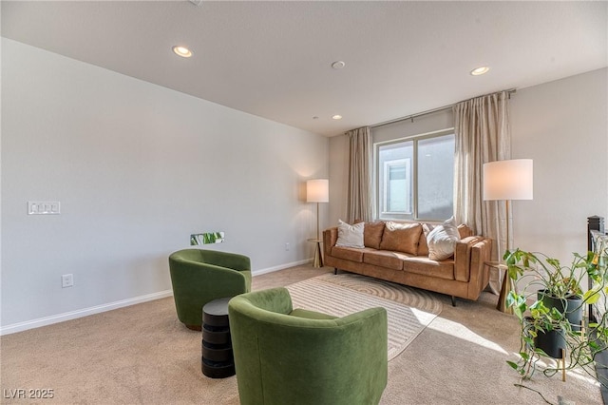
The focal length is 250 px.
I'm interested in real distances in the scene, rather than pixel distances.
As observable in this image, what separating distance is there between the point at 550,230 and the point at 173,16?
435 centimetres

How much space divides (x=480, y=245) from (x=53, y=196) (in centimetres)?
437

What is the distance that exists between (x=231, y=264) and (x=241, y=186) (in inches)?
60.4

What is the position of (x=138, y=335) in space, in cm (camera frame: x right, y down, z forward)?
(-145, 116, 216)

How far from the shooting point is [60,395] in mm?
1485

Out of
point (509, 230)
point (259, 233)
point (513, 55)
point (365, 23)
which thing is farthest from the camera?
point (259, 233)

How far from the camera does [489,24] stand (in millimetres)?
1927

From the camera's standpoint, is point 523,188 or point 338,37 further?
point 523,188

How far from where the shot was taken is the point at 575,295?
1603 millimetres

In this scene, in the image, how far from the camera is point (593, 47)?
2232mm

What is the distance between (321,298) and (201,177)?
225cm

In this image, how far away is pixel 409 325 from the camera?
7.73 feet

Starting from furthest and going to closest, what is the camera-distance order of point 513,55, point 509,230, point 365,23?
point 509,230, point 513,55, point 365,23

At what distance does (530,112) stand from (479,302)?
2364 millimetres

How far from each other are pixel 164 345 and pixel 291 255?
2.72 metres

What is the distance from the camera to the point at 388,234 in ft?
12.7

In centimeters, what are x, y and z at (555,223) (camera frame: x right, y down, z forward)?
(289, 25, 284)

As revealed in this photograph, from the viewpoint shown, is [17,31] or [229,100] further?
[229,100]

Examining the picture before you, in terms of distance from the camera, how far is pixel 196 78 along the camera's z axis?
2.80m

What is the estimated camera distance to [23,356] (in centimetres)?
186

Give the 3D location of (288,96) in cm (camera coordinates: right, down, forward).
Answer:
(-21, -140, 326)

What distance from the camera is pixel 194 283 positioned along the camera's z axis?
7.10ft

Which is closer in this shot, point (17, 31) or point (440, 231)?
point (17, 31)
